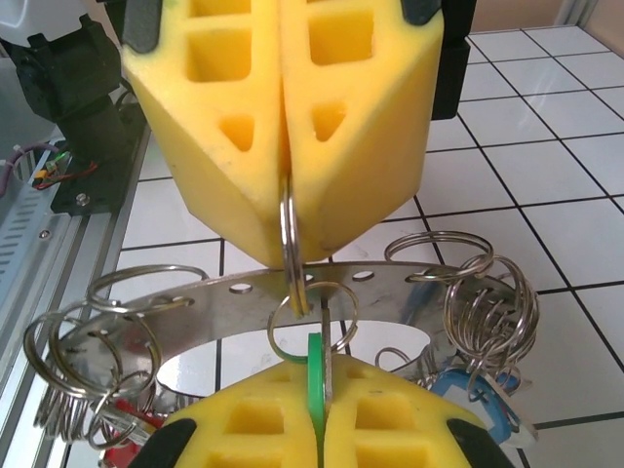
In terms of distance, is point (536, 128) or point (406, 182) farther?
point (536, 128)

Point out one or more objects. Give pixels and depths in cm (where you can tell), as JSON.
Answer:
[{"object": "keyring", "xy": [196, 293]}, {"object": "split ring", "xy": [290, 229]}, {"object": "green key", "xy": [314, 374], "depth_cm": 7.3}]

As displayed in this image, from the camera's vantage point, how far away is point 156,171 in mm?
441

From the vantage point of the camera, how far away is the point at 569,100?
51.4 cm

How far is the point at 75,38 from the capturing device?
0.34m

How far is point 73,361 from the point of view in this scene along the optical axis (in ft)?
0.33

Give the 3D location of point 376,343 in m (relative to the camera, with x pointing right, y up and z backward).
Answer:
(0.051, -0.083, -0.301)

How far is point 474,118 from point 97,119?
0.45m

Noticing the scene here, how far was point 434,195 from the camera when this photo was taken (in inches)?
15.92

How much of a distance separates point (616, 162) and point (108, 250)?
1.815 ft

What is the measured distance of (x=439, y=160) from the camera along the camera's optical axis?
442mm

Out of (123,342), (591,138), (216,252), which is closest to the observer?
(123,342)

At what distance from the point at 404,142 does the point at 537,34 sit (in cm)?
76.3

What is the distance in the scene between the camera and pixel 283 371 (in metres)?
0.08

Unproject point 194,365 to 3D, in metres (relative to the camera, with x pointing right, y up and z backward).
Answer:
(-0.090, -0.097, -0.293)

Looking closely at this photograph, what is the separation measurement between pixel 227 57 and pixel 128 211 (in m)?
0.39

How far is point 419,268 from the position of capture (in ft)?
0.35

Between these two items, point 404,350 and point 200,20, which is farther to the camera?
point 404,350
